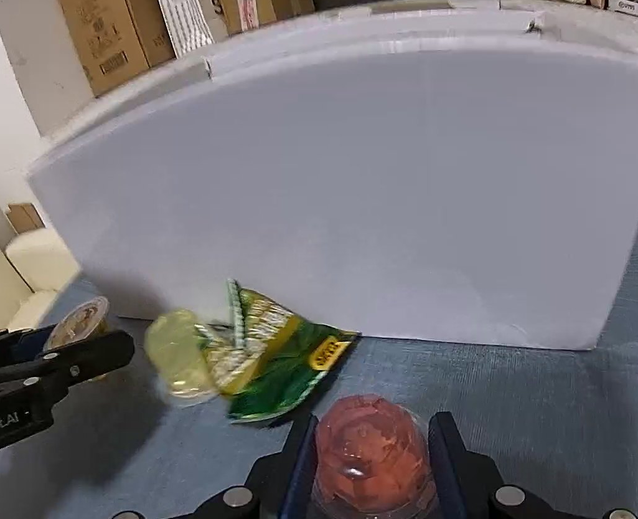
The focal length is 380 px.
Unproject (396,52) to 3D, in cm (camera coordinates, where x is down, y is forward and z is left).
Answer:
(-5.3, 8.5, -1.7)

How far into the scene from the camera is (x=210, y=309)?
187mm

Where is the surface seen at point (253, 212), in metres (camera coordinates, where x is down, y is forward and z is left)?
(-0.017, 0.136, 0.024)

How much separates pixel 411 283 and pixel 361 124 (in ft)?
0.203

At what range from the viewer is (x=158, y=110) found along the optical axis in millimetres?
116

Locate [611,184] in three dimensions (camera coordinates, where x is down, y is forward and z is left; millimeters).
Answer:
(-26, 84, -81)

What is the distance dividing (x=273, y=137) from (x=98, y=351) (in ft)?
0.419

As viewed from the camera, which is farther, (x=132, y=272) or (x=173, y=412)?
(x=132, y=272)

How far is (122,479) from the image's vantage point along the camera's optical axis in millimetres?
142

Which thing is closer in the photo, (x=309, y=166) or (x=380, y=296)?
(x=309, y=166)

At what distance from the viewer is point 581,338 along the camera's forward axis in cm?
12.6

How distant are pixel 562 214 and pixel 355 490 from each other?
0.337ft

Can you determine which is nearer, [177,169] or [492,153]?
[492,153]

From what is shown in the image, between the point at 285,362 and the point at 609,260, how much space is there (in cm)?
12.8

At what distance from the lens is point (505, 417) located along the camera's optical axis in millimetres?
122

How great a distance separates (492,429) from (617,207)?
9.0 centimetres

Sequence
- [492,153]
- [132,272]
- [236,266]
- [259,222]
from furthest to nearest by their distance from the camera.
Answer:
[132,272] → [236,266] → [259,222] → [492,153]

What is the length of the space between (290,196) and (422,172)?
4.4 cm

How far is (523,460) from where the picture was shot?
0.349 feet

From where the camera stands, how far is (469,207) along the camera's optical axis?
108mm

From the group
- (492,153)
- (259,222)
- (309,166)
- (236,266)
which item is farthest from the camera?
(236,266)

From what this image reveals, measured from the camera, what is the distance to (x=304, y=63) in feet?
0.309

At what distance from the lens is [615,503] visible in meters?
0.080
